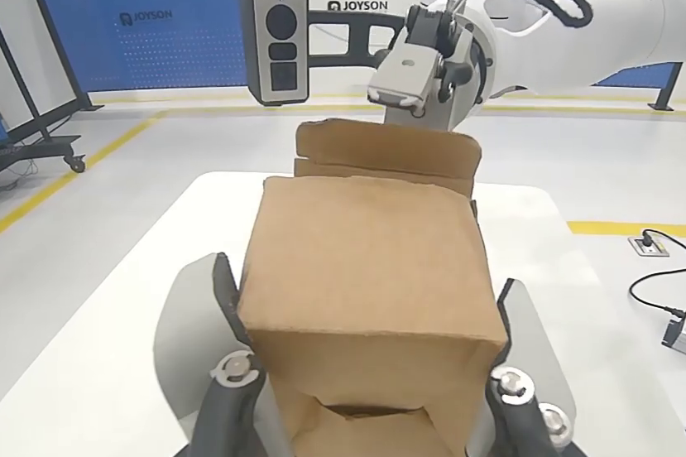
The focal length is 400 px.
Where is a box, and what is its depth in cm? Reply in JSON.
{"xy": [371, 315], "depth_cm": 9.6}
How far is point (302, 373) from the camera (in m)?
0.102
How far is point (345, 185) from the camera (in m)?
0.134
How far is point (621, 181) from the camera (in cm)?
198.4
